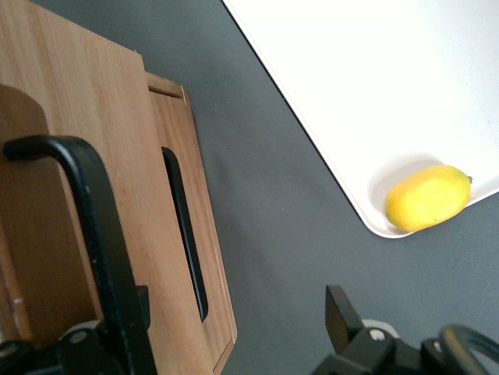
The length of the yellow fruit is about 8.3 centimeters.
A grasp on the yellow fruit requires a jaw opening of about 5.1 centimeters.
